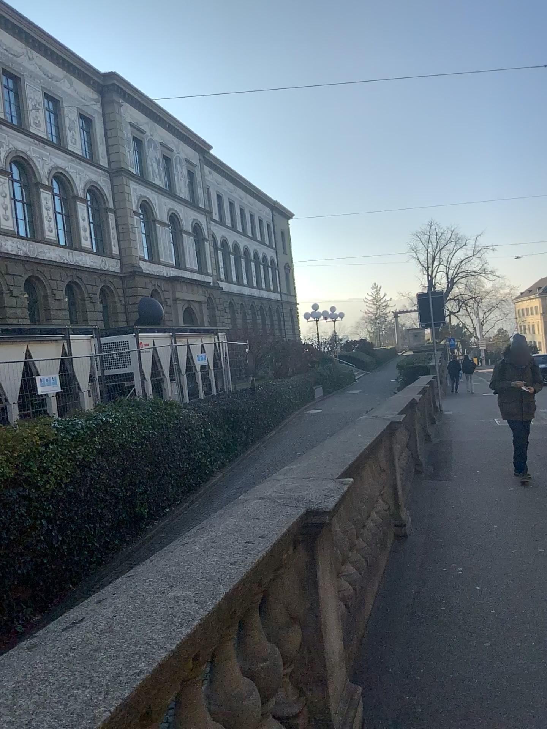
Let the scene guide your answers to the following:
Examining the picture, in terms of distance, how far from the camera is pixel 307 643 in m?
2.30

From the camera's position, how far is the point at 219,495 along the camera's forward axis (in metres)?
2.44

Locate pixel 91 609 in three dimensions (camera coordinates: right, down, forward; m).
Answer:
(-0.39, 0.55, 1.31)

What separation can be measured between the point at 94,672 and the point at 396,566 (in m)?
3.92

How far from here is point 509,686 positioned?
2.87m

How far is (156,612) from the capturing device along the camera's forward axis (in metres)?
1.28

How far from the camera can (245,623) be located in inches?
75.5

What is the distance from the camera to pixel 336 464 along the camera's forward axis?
10.5 ft

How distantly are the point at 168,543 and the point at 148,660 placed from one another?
0.70 m

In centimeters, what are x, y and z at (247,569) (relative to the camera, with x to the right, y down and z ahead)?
(-7, 57, 162)

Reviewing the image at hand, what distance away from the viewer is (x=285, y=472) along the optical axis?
2824mm

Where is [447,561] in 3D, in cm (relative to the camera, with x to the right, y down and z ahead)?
(135, 158, 468)

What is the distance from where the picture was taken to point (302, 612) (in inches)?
91.3

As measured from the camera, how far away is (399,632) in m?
3.45
